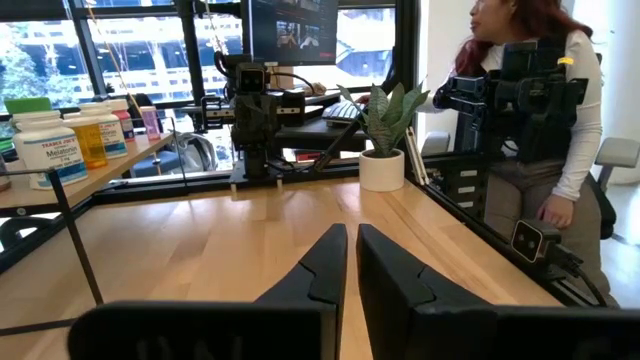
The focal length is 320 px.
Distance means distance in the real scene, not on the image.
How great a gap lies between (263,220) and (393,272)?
1.825 feet

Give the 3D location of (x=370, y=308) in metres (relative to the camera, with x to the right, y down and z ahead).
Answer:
(0.012, 0.032, 0.083)

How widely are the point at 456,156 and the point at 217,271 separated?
2.037 ft

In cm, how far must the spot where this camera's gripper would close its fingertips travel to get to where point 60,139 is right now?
40.3

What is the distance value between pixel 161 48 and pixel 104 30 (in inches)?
18.06

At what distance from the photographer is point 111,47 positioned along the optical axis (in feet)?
9.032

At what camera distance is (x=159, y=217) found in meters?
0.662

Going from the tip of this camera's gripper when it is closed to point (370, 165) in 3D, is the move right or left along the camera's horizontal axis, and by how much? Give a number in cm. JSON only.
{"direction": "right", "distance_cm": 9.1}

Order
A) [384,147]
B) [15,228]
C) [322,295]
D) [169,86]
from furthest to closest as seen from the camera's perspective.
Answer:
[169,86] → [384,147] → [15,228] → [322,295]

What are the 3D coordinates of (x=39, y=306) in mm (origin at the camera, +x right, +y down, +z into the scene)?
(-372, 163, 421)

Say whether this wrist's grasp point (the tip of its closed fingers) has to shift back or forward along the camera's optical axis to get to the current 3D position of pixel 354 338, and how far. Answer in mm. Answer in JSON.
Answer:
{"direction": "forward", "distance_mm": 216}

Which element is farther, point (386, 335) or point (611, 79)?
point (611, 79)

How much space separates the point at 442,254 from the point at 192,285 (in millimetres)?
347

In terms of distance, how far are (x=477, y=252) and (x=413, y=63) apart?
1.650 feet

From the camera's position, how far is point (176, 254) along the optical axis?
1.703 feet

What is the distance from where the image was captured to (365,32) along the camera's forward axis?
9.793 feet

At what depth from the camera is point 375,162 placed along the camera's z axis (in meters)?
0.676

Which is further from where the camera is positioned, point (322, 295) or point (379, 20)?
point (379, 20)

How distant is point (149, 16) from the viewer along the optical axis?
2751 millimetres

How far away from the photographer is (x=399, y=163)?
69.0 centimetres

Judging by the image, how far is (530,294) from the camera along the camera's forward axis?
365 millimetres

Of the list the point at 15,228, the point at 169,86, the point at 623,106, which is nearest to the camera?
the point at 15,228

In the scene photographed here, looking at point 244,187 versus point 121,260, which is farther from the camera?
point 244,187

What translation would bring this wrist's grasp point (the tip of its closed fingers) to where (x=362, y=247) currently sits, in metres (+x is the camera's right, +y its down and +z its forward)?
(0.001, -0.001, -0.019)

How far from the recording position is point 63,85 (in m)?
2.757

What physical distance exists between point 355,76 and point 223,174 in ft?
8.441

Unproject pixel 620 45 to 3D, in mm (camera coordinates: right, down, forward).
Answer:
(1818, -837, 1960)
